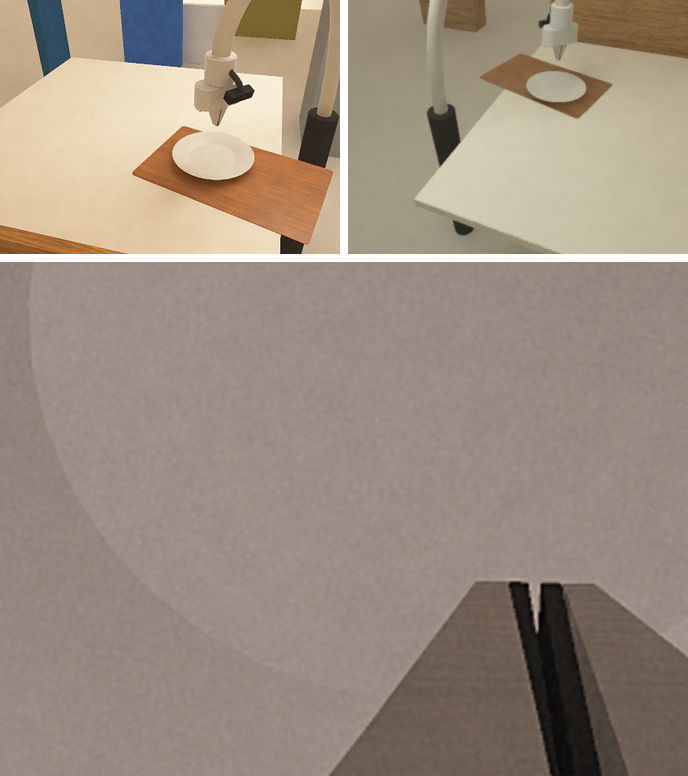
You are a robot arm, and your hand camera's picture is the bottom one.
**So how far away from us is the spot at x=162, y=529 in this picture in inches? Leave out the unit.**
9

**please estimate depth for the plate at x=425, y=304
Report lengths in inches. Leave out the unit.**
8

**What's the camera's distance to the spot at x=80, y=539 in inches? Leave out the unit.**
9

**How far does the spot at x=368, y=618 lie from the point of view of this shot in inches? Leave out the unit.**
9

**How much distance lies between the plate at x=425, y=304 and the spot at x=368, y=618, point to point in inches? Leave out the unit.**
2

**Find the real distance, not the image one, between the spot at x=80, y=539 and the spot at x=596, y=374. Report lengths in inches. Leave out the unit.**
3

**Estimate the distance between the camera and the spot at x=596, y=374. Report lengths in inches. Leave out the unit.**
8

